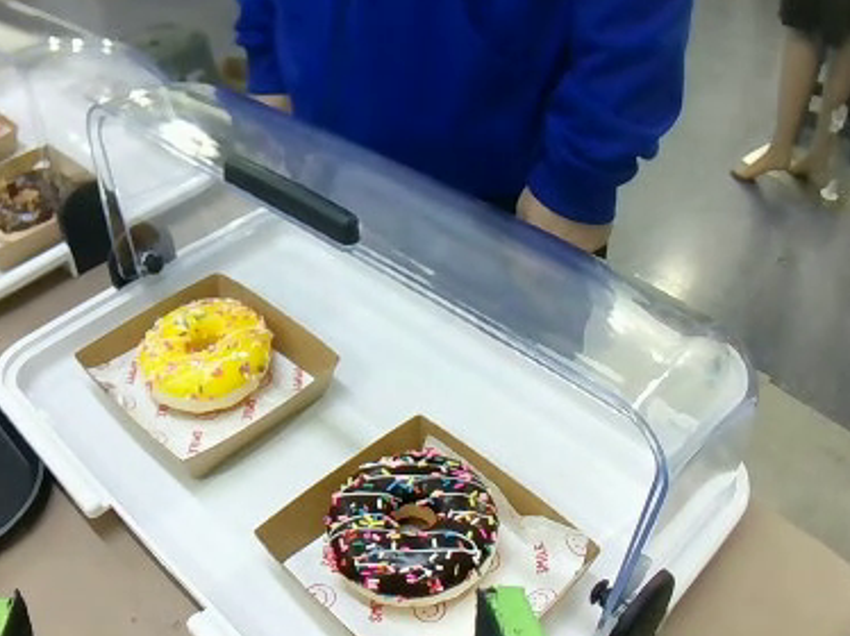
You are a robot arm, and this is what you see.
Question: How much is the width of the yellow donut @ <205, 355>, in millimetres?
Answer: I'd say 87 millimetres.

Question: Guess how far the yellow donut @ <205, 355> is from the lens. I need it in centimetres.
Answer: It's 54 centimetres away.

